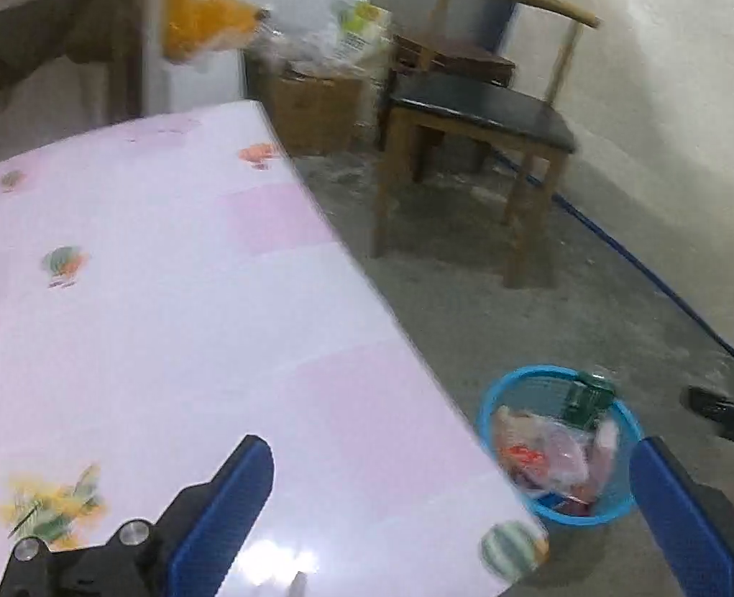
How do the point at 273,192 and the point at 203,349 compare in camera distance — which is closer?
the point at 203,349

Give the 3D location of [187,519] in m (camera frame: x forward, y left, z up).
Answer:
(0.076, 0.038, -0.043)

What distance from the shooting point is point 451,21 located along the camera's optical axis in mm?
1505

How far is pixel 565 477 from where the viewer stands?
46.3cm

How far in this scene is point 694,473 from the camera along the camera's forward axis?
2.290 ft

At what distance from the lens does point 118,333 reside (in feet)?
0.788

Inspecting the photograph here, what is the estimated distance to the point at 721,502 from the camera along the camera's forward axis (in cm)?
6.1

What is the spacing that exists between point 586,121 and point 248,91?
4.101 feet

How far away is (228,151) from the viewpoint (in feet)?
1.365

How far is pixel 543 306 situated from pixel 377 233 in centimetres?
44.6

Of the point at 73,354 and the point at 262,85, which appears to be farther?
the point at 262,85

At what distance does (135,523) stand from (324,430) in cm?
14.3

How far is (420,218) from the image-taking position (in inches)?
49.63

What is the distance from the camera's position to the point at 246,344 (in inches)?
9.66

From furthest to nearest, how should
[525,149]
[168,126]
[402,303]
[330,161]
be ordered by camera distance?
[330,161] > [402,303] > [525,149] > [168,126]

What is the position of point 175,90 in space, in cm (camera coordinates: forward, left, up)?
(137.1, 71.6, 73.9)

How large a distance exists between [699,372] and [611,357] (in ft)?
1.003

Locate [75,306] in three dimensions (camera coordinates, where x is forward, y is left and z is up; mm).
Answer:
(251, 198, -2)

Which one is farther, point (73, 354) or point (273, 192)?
point (273, 192)

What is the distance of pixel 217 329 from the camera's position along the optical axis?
0.251 m

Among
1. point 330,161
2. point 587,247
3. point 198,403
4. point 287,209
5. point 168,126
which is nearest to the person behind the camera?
point 198,403

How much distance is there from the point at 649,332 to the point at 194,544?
4.062 ft

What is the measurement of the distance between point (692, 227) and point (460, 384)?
884 mm
